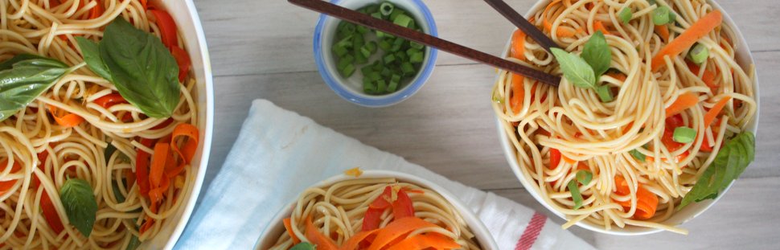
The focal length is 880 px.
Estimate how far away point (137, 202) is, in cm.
56.2
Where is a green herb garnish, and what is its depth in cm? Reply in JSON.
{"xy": [136, 67], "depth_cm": 53.1}
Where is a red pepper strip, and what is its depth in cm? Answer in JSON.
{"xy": [143, 167], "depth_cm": 56.0}
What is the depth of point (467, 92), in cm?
65.2
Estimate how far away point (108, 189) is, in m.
0.564
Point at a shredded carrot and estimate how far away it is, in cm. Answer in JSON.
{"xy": [688, 38], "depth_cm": 55.2}
